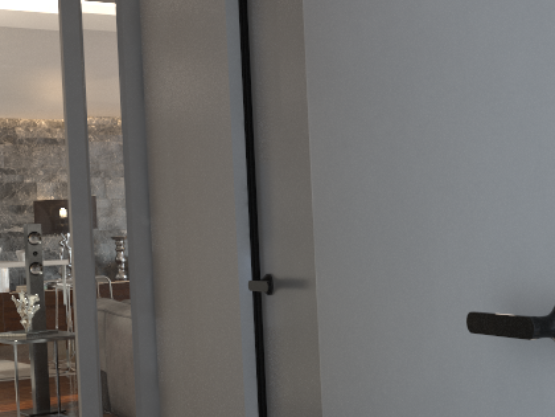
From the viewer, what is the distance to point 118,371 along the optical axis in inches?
168

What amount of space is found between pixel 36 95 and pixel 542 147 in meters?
10.1

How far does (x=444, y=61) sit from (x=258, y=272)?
170cm

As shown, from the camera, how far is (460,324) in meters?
1.63

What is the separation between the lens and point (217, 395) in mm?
3557

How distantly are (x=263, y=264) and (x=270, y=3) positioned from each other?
2.31 feet

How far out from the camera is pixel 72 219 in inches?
166

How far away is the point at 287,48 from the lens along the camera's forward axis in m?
3.00

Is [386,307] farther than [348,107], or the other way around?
[348,107]

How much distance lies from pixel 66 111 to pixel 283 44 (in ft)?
4.61

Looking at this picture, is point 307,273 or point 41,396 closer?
point 307,273

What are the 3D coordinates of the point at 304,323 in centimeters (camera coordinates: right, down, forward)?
(7, 29, 296)

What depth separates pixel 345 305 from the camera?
6.71 feet

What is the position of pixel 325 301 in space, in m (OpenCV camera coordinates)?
(0.09, 0.17, 2.14)

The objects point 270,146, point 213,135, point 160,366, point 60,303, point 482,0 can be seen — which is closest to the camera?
point 482,0

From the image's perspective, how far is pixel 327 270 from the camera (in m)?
2.12

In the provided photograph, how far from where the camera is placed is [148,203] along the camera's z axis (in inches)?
171

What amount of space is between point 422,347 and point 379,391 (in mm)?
189

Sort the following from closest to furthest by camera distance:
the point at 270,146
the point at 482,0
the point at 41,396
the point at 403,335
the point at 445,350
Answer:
the point at 482,0, the point at 445,350, the point at 403,335, the point at 270,146, the point at 41,396

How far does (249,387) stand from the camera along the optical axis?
10.8 ft

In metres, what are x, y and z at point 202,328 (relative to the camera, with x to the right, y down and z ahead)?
(-0.23, 0.38, 3.69)

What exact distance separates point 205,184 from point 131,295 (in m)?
0.87

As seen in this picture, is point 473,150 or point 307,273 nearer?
point 473,150
